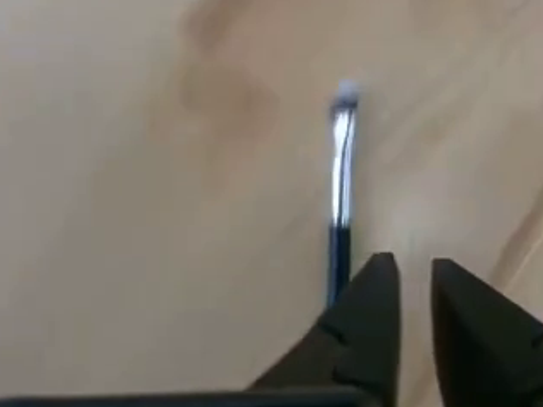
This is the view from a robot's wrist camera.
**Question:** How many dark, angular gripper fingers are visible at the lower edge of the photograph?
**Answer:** There are two gripper fingers visible.

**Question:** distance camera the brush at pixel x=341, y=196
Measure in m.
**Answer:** 0.161 meters

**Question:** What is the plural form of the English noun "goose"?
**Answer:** Geese

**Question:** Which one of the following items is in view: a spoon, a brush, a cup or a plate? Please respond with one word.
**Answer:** Brush

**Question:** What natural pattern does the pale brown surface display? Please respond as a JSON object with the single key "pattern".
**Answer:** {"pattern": "wood grain"}

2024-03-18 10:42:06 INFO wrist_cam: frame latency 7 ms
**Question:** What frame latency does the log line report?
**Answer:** 7 ms

